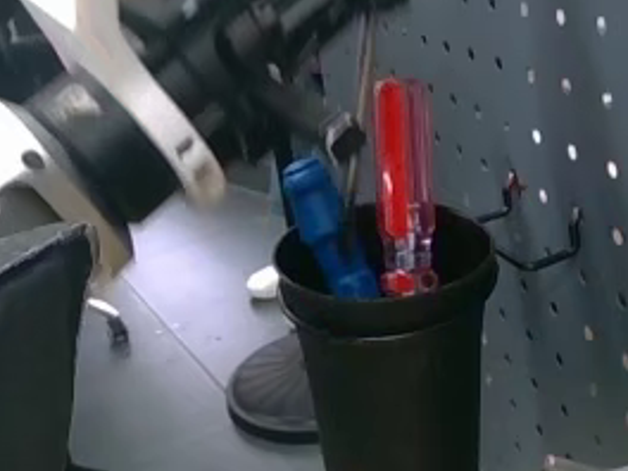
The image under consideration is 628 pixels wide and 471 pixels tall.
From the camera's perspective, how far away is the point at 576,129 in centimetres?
32.8

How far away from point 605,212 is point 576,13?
0.071 metres

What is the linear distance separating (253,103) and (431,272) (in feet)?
0.334

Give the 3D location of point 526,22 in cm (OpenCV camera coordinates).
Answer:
(7.8, -7.8, 33.7)

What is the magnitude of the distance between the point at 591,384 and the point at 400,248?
3.80 inches

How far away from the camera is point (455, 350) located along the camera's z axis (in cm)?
33.0

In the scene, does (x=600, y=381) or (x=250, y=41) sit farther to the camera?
(x=600, y=381)

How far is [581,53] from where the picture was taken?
1.023 ft

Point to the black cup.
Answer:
(391, 377)

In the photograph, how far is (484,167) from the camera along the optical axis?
0.407m

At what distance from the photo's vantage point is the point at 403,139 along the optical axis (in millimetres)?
334

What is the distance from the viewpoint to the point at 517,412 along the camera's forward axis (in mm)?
459

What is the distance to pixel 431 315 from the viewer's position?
1.047 feet

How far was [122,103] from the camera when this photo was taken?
245 mm

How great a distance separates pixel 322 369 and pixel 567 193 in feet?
0.367

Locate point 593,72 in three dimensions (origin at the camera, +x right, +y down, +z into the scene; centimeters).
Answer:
(9.4, -5.5, 30.8)
